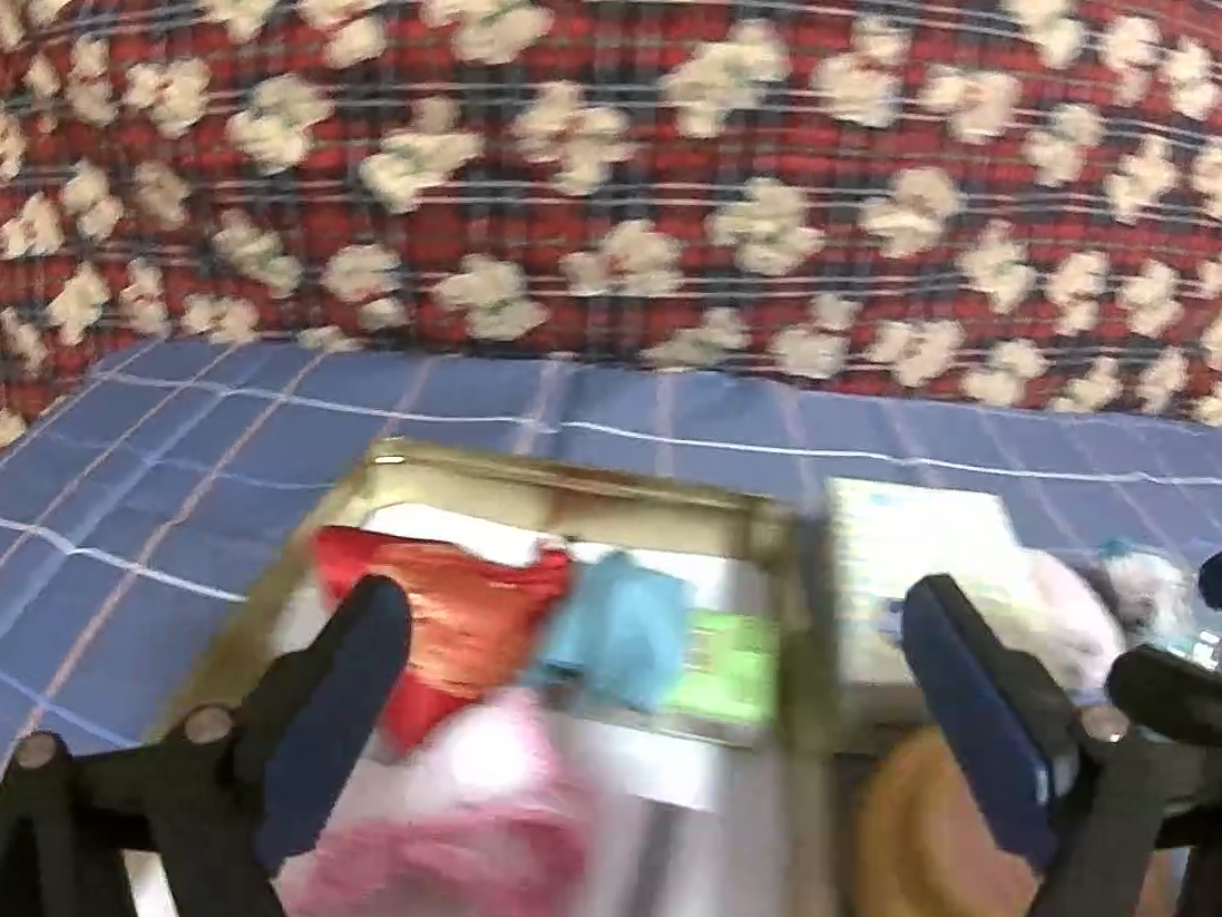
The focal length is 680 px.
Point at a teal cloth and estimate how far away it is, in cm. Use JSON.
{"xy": [619, 628], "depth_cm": 21.5}
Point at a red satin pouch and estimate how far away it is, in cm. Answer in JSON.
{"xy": [478, 613], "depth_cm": 21.5}
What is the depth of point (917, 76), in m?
0.401
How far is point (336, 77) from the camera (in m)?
0.375
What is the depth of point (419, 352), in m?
0.496
